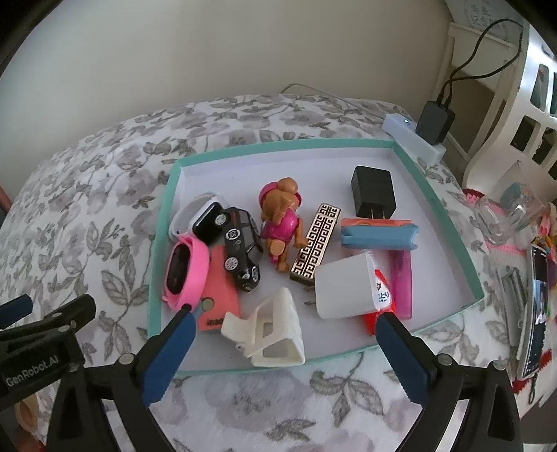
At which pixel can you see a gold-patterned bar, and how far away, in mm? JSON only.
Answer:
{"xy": [316, 242], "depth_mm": 186}

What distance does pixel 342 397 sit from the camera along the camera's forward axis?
0.126 m

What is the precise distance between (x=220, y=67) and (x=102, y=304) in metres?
0.498

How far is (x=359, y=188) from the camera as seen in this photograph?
0.209 metres

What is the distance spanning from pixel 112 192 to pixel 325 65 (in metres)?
0.482

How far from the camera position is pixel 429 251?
0.641 feet

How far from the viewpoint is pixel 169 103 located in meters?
0.443

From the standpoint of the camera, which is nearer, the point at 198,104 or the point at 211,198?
the point at 211,198

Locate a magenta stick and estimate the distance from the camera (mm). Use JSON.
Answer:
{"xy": [402, 282], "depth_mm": 168}

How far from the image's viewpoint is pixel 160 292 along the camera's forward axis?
16.3 cm

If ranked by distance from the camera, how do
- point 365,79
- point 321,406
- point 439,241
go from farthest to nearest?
point 365,79, point 439,241, point 321,406

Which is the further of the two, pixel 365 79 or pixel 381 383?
pixel 365 79

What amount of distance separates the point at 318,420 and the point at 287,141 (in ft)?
0.929

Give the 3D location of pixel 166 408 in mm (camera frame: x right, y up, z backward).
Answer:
(-95, -147, -118)

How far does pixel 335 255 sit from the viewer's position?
19.6 cm

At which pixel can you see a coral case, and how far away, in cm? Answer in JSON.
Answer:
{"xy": [222, 282], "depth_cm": 16.3}

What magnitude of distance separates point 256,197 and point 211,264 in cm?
9.5

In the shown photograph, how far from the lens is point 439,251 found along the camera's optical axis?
0.639ft

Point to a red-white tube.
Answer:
(379, 298)

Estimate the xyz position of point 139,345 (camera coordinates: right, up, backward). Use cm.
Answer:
(-12.8, -10.4, -15.1)

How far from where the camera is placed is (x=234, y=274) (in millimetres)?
155
